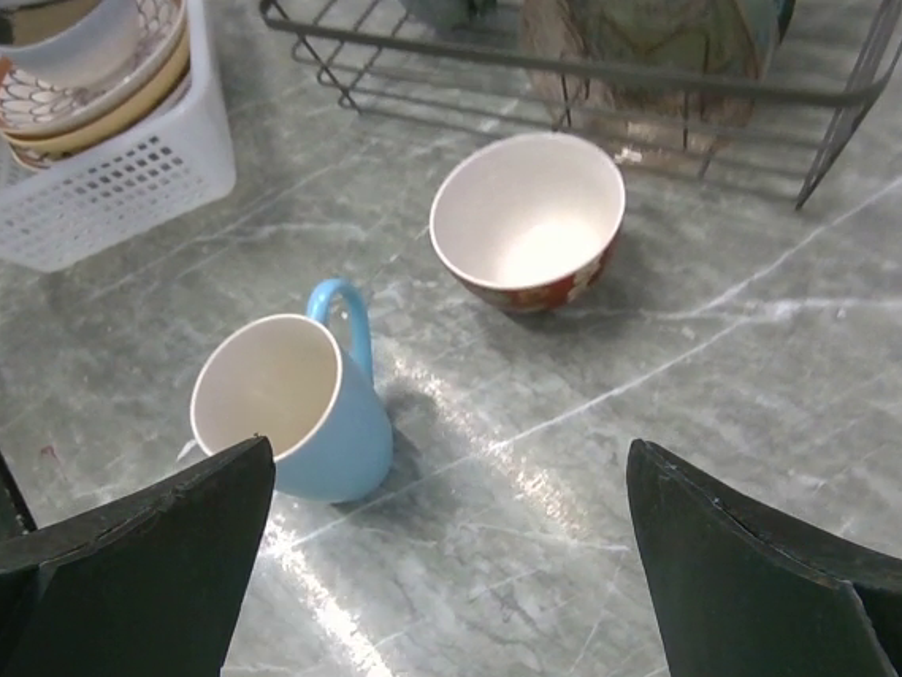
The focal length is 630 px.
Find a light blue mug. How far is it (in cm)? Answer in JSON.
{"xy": [278, 381], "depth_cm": 34.4}
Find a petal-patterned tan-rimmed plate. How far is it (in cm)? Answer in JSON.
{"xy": [24, 107], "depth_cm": 56.5}
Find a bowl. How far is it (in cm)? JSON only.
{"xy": [525, 221], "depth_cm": 41.5}
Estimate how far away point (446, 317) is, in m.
0.421
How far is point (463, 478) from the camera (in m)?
0.367
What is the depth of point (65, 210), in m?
0.468
